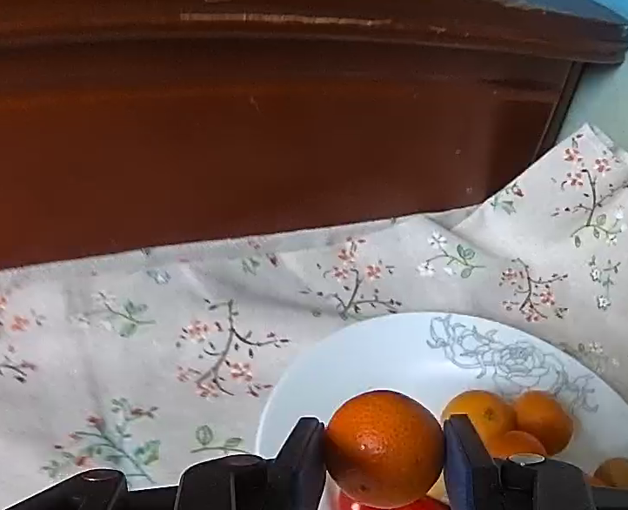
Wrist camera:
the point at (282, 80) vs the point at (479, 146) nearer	point at (282, 80)
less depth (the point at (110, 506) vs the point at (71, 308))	point at (110, 506)
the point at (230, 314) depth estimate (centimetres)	32
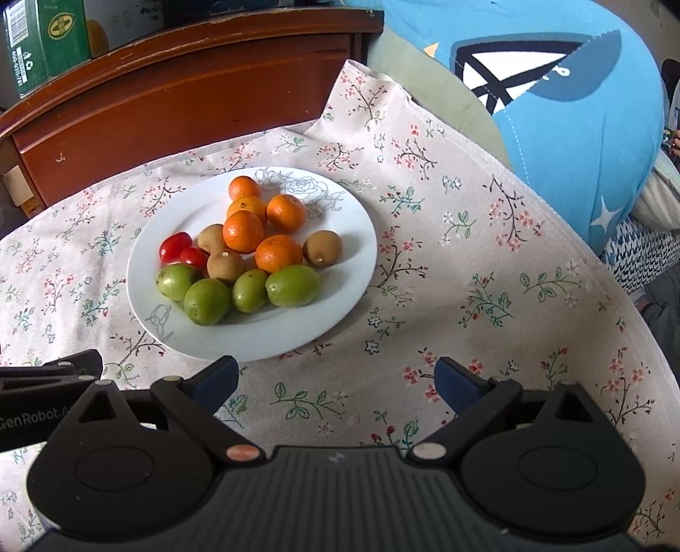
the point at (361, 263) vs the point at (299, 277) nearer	point at (299, 277)
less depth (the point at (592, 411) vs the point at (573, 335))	point at (592, 411)
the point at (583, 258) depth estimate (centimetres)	15
